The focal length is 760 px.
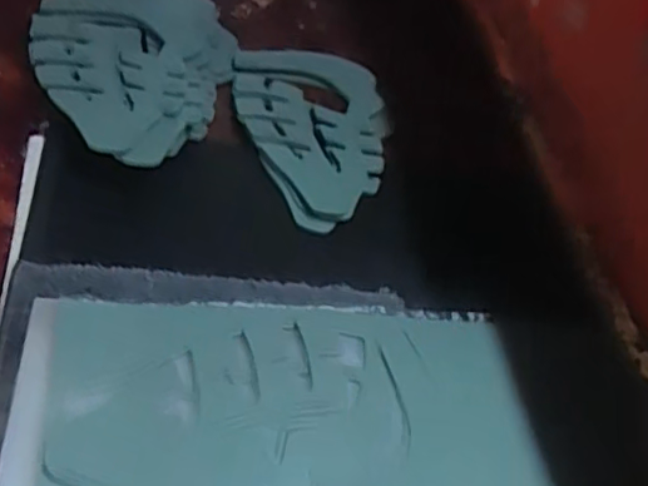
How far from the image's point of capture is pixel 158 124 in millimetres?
497

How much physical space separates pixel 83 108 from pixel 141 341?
0.625ft

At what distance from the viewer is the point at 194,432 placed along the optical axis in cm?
35.4

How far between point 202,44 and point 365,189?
0.175 metres

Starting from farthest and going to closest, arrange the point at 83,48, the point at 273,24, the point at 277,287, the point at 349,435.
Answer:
the point at 273,24 → the point at 83,48 → the point at 277,287 → the point at 349,435

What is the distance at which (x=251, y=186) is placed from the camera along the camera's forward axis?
1.689 feet

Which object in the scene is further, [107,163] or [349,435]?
[107,163]

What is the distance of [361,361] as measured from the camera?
0.405m

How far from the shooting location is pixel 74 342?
14.45 inches

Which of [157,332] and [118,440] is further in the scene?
[157,332]

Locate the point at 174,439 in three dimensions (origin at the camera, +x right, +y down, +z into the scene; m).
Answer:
(-0.069, 0.090, 0.348)

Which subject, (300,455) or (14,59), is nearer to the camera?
(300,455)

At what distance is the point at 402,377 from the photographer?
0.412 meters

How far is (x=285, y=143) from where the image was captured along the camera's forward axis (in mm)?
549

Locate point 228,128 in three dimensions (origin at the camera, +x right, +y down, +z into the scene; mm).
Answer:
(-70, -84, 556)

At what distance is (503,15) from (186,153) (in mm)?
236

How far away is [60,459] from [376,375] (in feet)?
0.540

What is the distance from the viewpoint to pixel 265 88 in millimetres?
588

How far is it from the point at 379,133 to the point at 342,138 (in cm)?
3.9

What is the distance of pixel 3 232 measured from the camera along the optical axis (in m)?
0.449

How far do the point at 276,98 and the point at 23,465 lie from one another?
344mm

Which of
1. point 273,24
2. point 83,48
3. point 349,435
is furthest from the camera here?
point 273,24

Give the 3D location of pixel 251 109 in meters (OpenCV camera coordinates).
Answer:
(-0.053, -0.098, 0.556)
